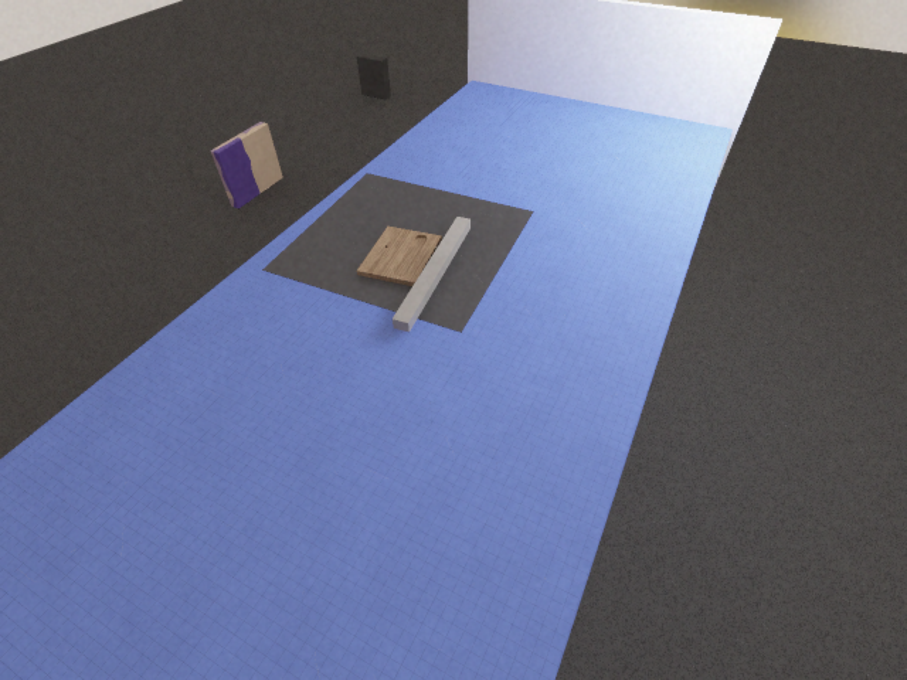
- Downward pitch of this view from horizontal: 47 deg
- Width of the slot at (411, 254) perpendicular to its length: 2 cm
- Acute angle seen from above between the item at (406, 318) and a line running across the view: 70 deg
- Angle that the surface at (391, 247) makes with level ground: 0 deg
